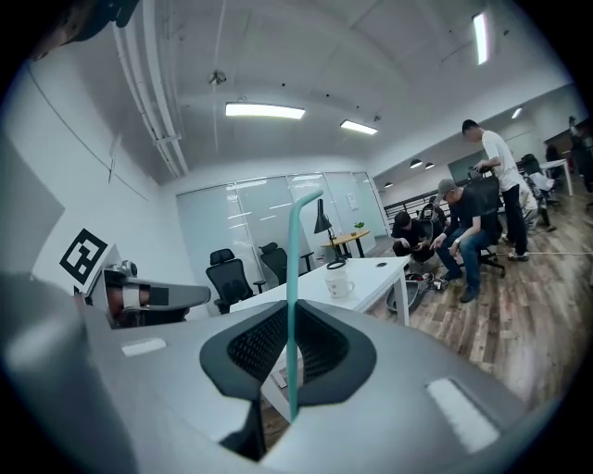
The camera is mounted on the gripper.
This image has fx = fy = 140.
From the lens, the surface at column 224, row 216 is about 2.271 metres away.
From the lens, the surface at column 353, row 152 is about 4.033 metres away.
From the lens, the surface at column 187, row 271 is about 1.857 metres away.
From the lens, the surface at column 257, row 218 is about 2.503 metres away.
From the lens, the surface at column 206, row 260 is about 2.048 metres away.
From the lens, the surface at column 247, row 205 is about 2.463 metres away.
